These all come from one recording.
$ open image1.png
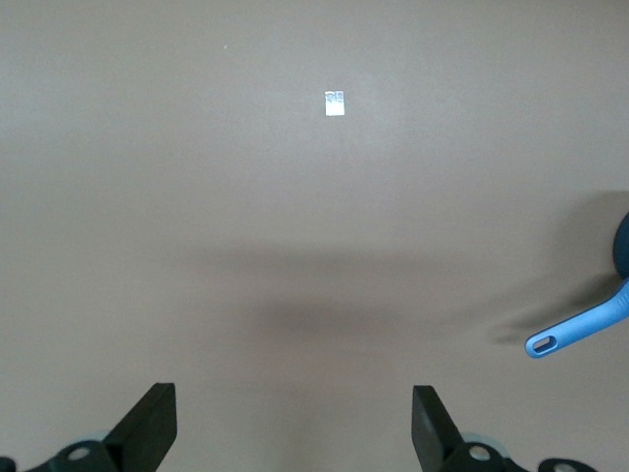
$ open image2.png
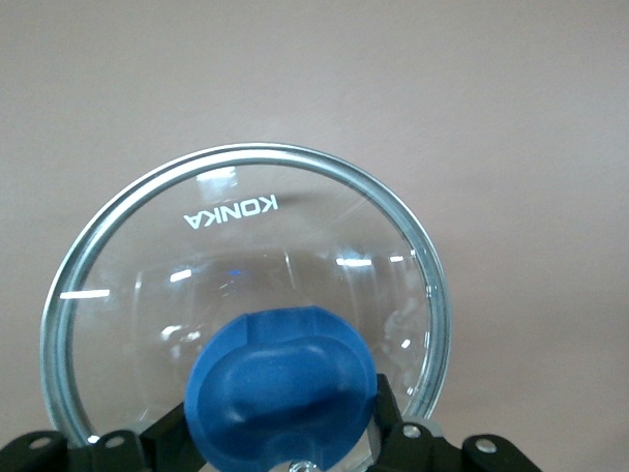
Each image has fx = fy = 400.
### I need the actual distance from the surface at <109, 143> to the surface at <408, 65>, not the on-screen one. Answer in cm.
about 21.2 cm

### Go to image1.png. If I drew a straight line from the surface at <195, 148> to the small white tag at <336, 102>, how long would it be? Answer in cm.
about 20.3 cm

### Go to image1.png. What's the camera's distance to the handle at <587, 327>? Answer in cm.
about 46.2 cm

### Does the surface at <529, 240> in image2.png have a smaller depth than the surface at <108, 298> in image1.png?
yes

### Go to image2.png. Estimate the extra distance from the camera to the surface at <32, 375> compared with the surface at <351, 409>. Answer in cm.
about 15.3 cm

